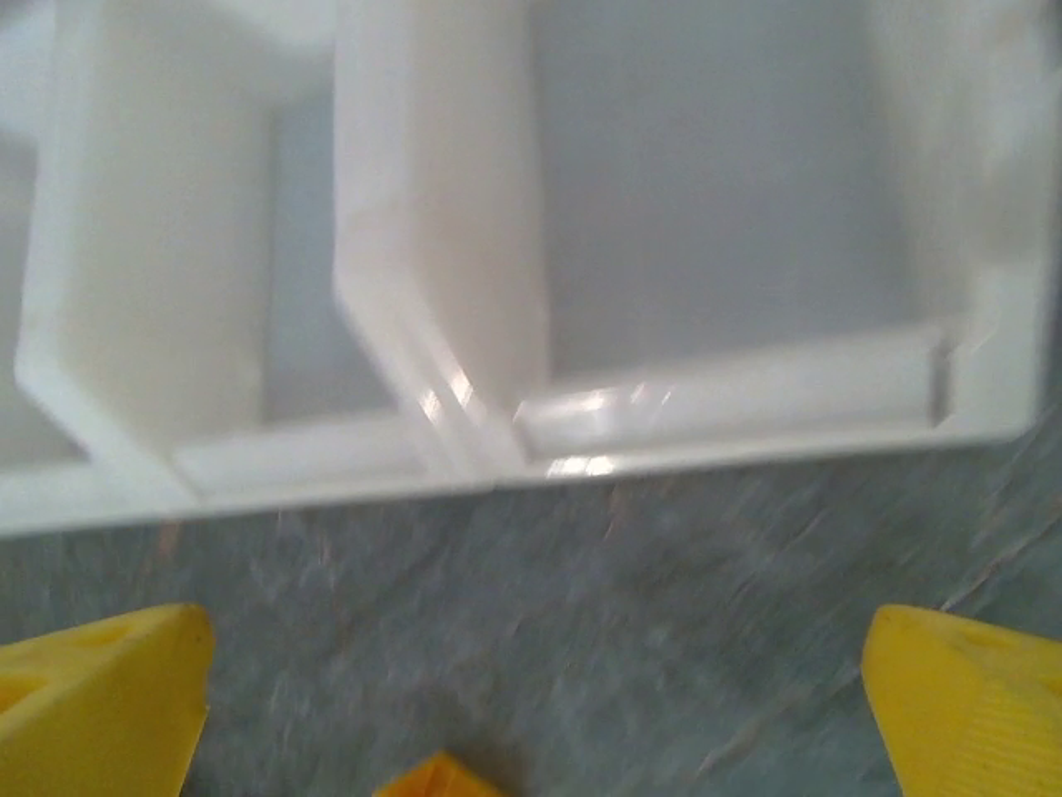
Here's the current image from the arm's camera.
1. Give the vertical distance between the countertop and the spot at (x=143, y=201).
Approx. 58 millimeters
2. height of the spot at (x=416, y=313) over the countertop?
Approx. 73 millimeters
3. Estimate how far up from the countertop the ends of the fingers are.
Approx. 92 millimeters
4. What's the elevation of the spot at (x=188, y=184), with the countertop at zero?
Approx. 42 millimeters
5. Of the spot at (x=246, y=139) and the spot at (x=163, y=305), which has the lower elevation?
The spot at (x=246, y=139)
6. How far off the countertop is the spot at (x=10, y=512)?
Approx. 36 millimeters
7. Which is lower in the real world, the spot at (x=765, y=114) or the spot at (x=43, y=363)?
The spot at (x=765, y=114)
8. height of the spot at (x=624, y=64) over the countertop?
Approx. 0 millimeters
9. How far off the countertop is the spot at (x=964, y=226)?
Approx. 63 millimeters
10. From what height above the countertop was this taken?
Approx. 182 millimeters
